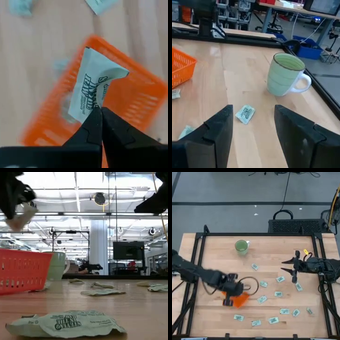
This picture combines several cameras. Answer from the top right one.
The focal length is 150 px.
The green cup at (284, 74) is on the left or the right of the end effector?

right

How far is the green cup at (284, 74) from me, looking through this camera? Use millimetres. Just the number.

380

